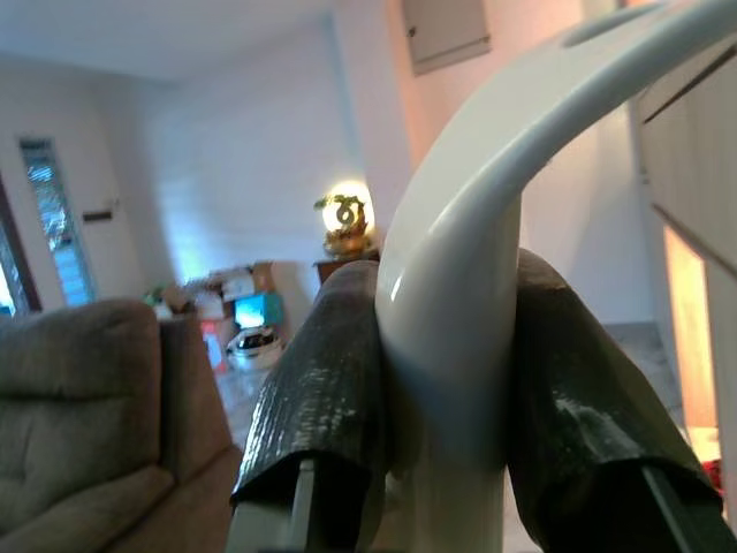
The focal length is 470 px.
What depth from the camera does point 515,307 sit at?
2.56 inches

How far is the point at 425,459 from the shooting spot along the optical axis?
0.233 ft

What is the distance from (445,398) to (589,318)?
23 millimetres

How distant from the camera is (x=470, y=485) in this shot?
7.4 centimetres

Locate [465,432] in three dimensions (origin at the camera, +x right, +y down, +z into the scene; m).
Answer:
(0.014, 0.024, 0.068)

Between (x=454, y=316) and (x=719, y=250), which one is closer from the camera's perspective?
(x=454, y=316)

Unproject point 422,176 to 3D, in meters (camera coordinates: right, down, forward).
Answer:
(0.008, -0.014, 0.070)

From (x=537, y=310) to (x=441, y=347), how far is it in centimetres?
1.6

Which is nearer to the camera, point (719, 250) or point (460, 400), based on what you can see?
point (460, 400)

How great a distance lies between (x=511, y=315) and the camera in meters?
0.064

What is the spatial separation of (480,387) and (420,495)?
24mm

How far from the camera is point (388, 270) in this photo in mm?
66

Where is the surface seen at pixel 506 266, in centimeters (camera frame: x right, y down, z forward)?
(1.8, 0.0, 6.0)

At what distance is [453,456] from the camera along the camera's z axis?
0.070 metres

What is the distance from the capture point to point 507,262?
0.198 ft

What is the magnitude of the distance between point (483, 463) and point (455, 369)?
2.0 cm

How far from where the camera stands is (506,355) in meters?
0.065

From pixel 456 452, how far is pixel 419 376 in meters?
0.015

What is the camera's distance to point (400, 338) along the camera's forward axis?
2.51 inches
